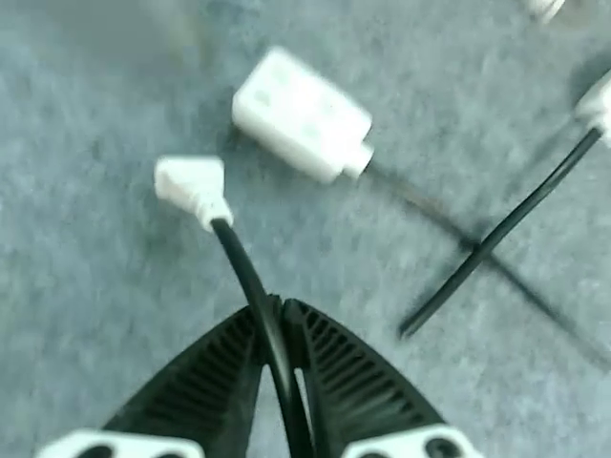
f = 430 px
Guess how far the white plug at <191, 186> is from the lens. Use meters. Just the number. 0.136
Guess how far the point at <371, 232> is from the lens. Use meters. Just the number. 0.178
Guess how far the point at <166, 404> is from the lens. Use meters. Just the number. 0.084
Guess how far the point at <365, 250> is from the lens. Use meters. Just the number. 0.176
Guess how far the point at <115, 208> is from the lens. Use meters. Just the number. 0.164
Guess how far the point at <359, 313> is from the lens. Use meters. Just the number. 0.171
